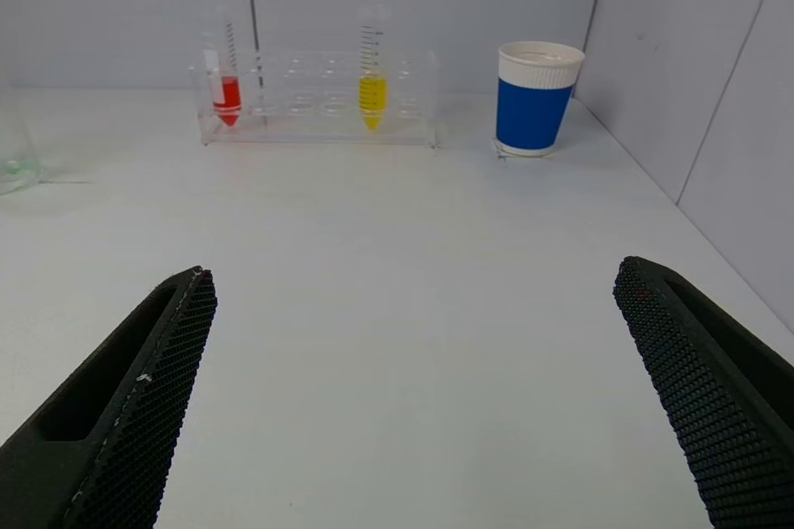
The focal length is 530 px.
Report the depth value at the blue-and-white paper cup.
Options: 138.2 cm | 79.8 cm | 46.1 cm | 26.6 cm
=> 46.1 cm
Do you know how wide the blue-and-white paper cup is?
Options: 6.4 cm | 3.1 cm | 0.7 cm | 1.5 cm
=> 6.4 cm
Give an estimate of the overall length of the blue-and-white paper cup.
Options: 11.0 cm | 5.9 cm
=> 11.0 cm
